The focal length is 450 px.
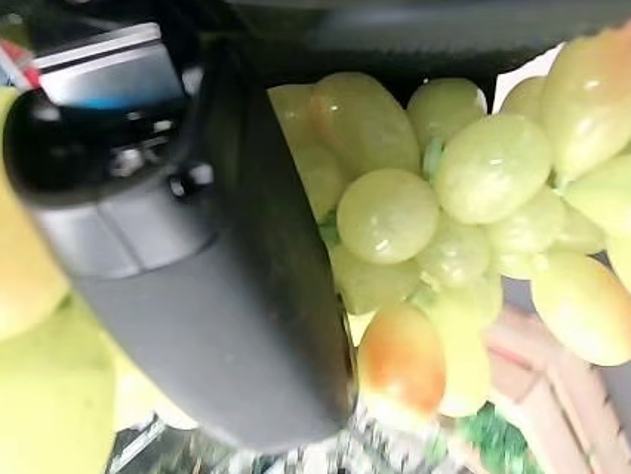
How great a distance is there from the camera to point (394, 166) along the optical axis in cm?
9.5

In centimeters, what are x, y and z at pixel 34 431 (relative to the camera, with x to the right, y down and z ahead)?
(-5.6, 3.9, 9.3)

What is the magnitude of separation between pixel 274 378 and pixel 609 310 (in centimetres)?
9.0

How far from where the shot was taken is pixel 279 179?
0.075 metres

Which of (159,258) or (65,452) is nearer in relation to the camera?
(159,258)

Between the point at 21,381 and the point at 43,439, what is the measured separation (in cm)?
1.3

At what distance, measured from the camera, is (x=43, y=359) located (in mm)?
93

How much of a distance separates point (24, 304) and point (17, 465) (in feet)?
0.113

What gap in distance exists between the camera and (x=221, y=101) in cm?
5.5

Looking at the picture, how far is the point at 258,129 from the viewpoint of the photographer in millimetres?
67

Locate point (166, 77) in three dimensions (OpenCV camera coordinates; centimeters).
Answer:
(-1.8, -1.9, 5.2)

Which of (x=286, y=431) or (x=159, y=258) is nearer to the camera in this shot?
(x=159, y=258)

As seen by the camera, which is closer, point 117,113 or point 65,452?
point 117,113

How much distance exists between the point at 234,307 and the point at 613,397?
0.648 metres

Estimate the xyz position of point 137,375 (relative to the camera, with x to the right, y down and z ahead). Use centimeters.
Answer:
(-3.8, 2.9, 9.8)

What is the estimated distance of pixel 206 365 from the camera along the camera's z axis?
74 mm

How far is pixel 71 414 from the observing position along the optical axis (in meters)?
0.095

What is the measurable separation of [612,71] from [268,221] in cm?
8.1

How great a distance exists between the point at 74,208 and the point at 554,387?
1.989ft

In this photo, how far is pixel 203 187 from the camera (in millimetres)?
52

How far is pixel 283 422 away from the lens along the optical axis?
0.283 feet
